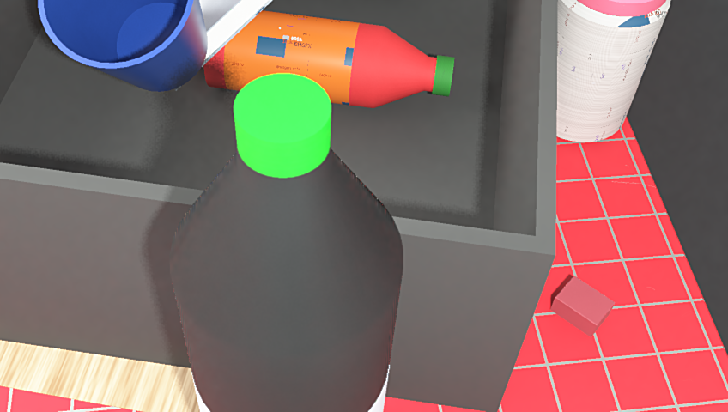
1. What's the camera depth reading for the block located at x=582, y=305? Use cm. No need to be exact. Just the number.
59
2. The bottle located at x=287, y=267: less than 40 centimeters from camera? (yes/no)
yes
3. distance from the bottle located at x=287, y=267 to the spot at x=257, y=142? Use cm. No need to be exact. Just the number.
5
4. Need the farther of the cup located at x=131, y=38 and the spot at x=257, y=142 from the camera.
cup located at x=131, y=38
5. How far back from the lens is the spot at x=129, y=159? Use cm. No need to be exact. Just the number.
67
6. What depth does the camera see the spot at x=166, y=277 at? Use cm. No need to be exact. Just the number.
49
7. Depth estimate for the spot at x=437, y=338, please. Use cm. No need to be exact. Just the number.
50
